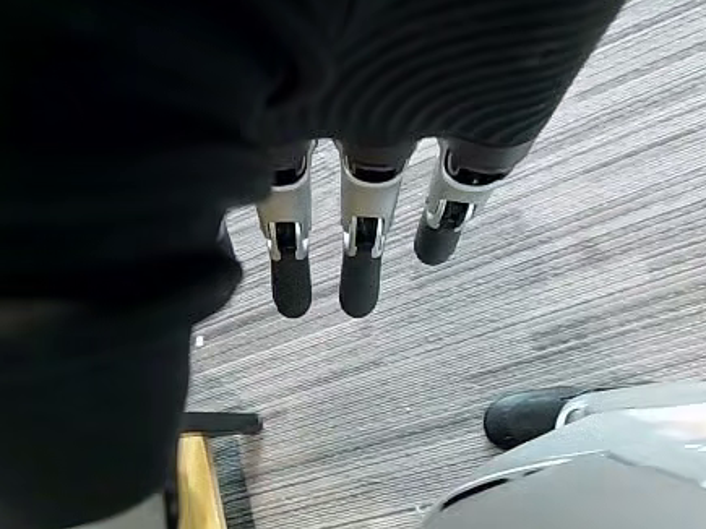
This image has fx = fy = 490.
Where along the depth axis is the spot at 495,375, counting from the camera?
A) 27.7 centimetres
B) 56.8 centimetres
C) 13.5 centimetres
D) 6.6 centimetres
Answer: B) 56.8 centimetres
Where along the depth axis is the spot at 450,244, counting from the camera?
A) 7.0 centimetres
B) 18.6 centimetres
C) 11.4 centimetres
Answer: B) 18.6 centimetres
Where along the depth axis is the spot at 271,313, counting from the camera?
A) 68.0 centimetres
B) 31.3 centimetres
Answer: A) 68.0 centimetres
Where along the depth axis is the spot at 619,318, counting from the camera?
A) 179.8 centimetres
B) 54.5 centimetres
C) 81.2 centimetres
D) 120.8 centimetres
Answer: B) 54.5 centimetres
